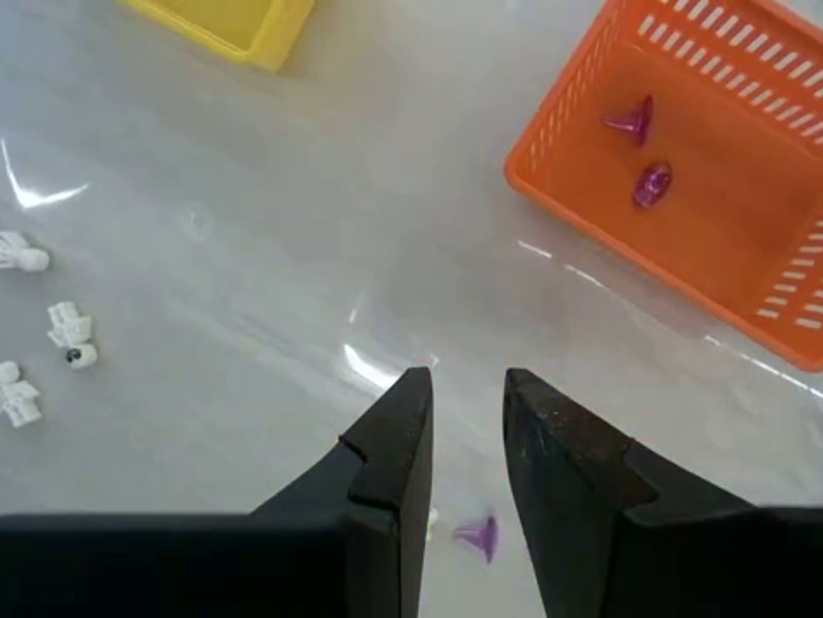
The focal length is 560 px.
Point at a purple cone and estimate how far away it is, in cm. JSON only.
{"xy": [477, 533], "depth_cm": 28.8}
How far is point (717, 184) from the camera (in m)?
0.272
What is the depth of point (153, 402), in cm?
29.4
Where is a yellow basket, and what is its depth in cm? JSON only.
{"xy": [264, 40], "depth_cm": 22.7}
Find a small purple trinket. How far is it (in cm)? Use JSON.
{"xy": [654, 186], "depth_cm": 26.9}
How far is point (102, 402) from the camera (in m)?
0.295
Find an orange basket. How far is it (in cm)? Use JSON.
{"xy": [820, 155], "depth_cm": 26.4}
